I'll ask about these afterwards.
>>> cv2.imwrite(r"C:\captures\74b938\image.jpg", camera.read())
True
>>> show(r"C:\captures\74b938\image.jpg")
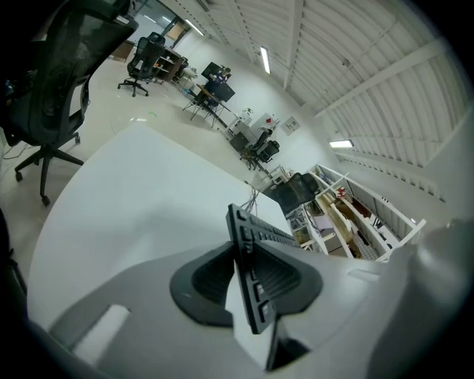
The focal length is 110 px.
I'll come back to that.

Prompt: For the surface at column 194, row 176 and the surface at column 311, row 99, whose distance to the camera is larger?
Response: the surface at column 311, row 99

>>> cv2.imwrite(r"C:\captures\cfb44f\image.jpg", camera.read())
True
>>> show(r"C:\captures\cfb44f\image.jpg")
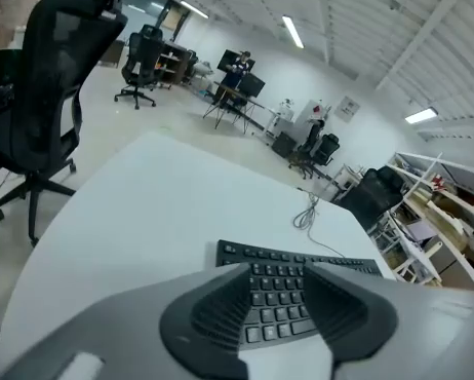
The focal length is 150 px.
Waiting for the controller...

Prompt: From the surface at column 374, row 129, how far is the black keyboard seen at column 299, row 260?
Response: 434cm

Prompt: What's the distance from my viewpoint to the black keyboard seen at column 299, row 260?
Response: 22cm

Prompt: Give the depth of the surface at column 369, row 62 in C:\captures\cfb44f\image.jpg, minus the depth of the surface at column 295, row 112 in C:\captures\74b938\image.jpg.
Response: -134cm

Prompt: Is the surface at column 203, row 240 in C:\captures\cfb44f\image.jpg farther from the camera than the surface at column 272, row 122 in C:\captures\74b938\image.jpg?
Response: no

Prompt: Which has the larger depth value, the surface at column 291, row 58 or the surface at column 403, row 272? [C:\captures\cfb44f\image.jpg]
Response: the surface at column 291, row 58

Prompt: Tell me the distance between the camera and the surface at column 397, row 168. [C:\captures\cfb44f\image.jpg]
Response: 214cm

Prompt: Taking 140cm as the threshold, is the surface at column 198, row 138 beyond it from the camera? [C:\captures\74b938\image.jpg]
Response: yes

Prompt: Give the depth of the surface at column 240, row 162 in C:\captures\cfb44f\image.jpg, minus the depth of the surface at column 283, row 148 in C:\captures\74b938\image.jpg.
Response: -148cm

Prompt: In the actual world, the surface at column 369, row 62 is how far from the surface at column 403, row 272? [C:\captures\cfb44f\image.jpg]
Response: 378cm

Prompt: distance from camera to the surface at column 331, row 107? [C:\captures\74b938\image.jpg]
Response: 189cm

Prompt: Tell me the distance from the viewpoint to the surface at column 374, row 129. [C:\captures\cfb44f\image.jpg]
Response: 268cm

